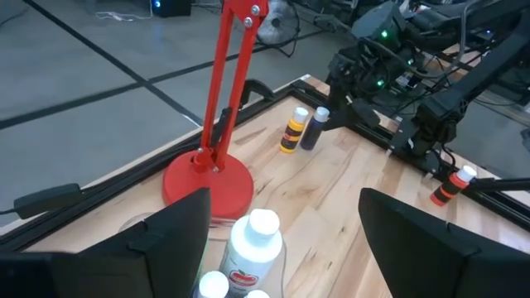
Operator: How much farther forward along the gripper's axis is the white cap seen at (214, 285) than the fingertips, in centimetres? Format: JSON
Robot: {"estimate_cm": 8.9}
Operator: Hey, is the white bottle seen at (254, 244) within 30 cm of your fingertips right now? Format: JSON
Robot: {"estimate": true}
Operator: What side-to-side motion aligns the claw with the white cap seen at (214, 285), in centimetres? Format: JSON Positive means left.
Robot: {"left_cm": 5.8}
